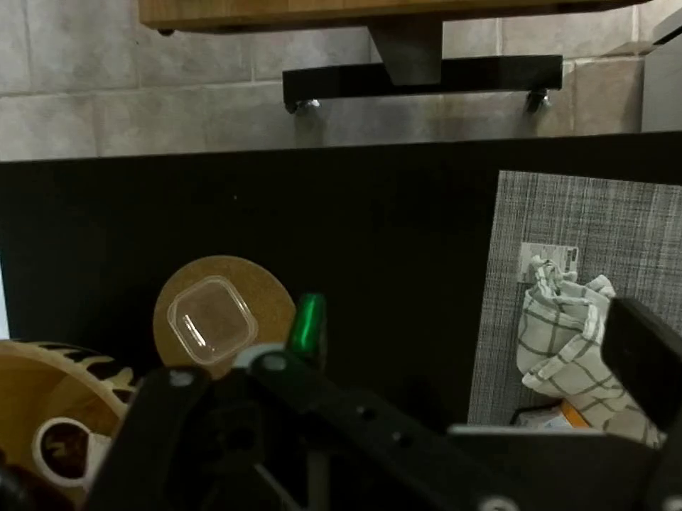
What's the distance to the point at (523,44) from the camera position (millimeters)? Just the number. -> 1128
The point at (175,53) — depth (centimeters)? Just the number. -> 127
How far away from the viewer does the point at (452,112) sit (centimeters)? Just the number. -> 117
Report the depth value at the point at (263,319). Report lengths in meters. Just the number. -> 0.60
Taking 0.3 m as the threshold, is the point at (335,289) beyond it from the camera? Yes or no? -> Yes
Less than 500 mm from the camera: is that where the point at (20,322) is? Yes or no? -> No
